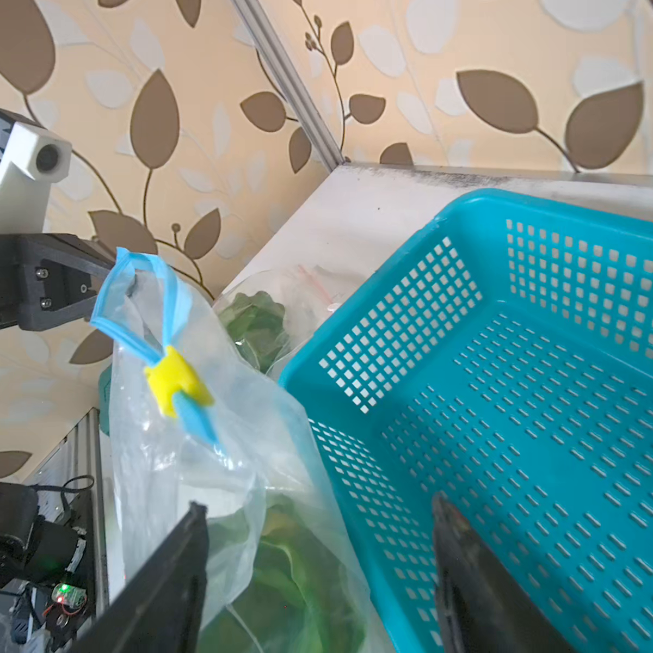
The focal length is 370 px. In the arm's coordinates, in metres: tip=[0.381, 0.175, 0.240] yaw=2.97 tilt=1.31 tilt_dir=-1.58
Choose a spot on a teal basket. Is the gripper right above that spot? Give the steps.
Teal basket: pixel (571, 365)
Going straight down, the gripper lands at: (502, 644)
Error right in the picture ≈ 0.112 m
Error up in the picture ≈ 0.162 m
Picture right, in the arm's axes = (cos(yaw), sin(yaw)) = (cos(2.97), sin(2.97)) = (-0.985, 0.171)
Picture up, in the arm's axes = (-sin(yaw), cos(yaw)) = (-0.171, -0.985)
Move = error right × picture right + error up × picture up = 0.112 × (-0.985, 0.171) + 0.162 × (-0.171, -0.985) = (-0.138, -0.140) m
Target = tip + move = (0.381, 0.175) + (-0.138, -0.140) = (0.243, 0.035) m
Length of the move = √((-0.138)² + (-0.140)²) = 0.197 m
Lined up (within 0.02 m)? 0.197 ≥ 0.02, so no
